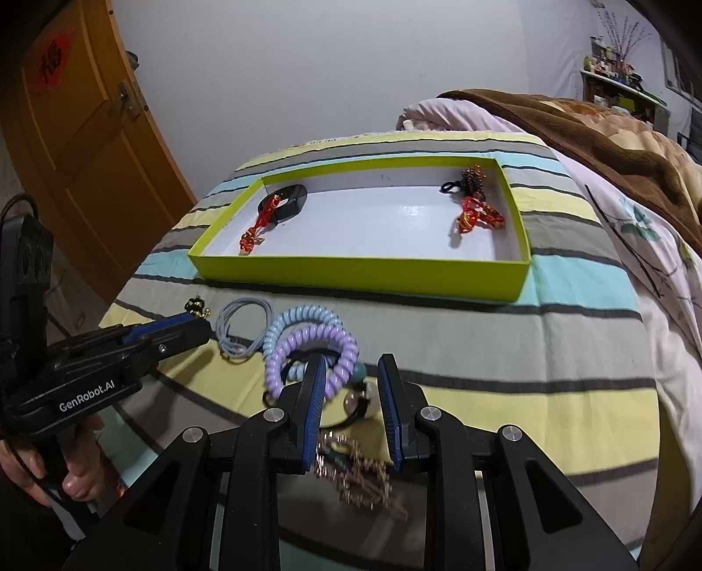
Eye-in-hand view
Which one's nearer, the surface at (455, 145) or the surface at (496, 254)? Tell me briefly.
That's the surface at (496, 254).
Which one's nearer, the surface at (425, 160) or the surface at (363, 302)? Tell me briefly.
That's the surface at (363, 302).
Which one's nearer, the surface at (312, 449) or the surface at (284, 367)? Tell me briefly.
That's the surface at (312, 449).
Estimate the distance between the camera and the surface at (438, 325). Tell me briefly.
6.2 inches.
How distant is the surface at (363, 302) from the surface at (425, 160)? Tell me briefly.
~6.6 inches
